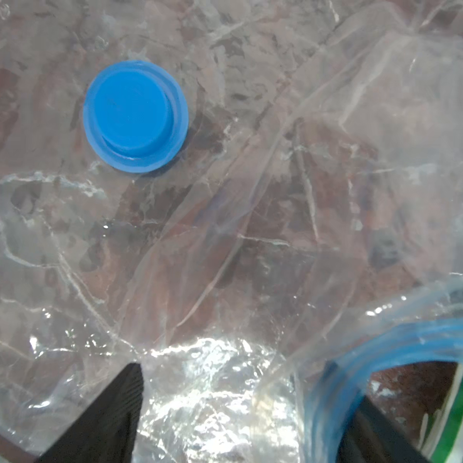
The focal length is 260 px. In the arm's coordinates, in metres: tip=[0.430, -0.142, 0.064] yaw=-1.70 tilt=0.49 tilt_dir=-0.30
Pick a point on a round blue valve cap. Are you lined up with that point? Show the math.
Round blue valve cap: pixel (136, 116)
Going straight down, the gripper lands at: (221, 327)
Gap right in the picture ≈ -0.041 m
Gap up in the picture ≈ 0.102 m
Picture right, in the arm's axes = (cos(yaw), sin(yaw)) = (cos(-1.70), sin(-1.70)) = (-0.129, -0.992)
Picture up, in the arm's axes = (-sin(yaw), cos(yaw)) = (0.992, -0.129)
Move = gap right × picture right + gap up × picture up = -0.041 × (-0.129, -0.992) + 0.102 × (0.992, -0.129) = (0.106, 0.028) m
Target = tip + move = (0.430, -0.142) + (0.106, 0.028) = (0.536, -0.114) m
Distance to move = √(0.106² + 0.028²) = 0.110 m
Lined up (within 0.02 m)? 0.110 ≥ 0.02, so no
